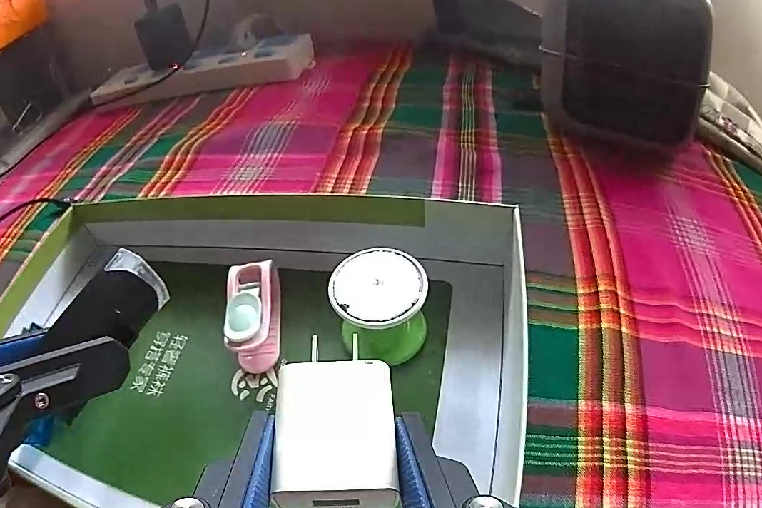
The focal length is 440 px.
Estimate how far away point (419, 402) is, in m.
0.156
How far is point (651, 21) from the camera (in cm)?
16.1
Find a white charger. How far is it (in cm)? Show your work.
Location: (334, 436)
Edge pixels: (275, 424), (394, 424)
Size in pixels = 394 - 275 = 119 px
True size ≈ 3.1 cm
Distance = focal length · true size / size in pixels = 440 · 3.1 / 119 = 11.5 cm
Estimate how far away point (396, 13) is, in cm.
37.9
